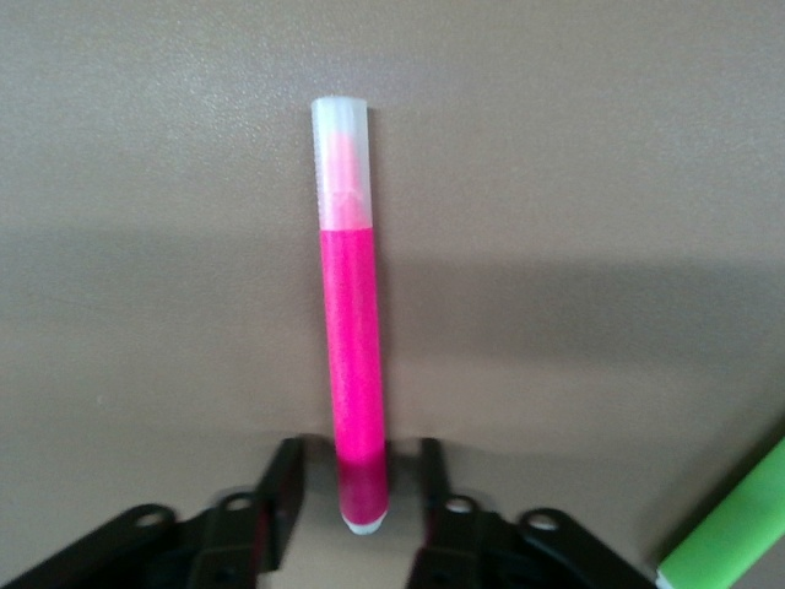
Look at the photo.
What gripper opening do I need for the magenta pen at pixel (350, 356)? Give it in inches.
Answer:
0.6 in
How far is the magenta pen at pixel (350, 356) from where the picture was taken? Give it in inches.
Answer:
5.5 in
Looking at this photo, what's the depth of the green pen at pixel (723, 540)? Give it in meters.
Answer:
0.143 m
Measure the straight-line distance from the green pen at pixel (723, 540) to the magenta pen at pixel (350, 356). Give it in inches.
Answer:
5.0 in
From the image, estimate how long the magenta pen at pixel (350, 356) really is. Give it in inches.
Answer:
5.1 in
